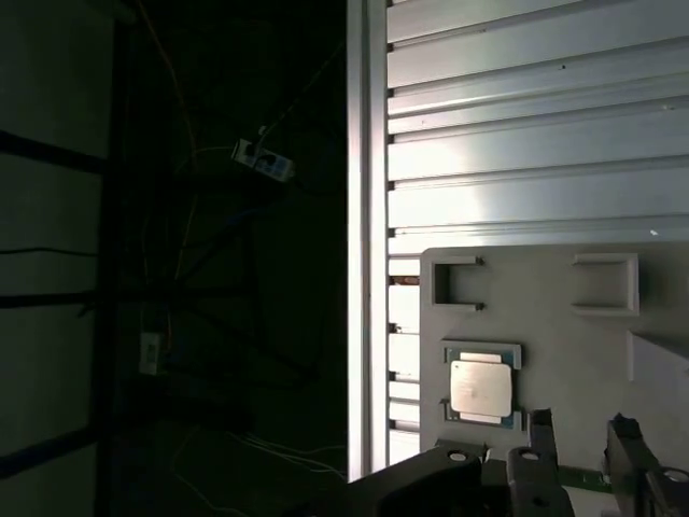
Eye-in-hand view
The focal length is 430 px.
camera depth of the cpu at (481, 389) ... 29.6 cm.
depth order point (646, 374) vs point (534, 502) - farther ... Point (646, 374).
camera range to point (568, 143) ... 27.9 cm.
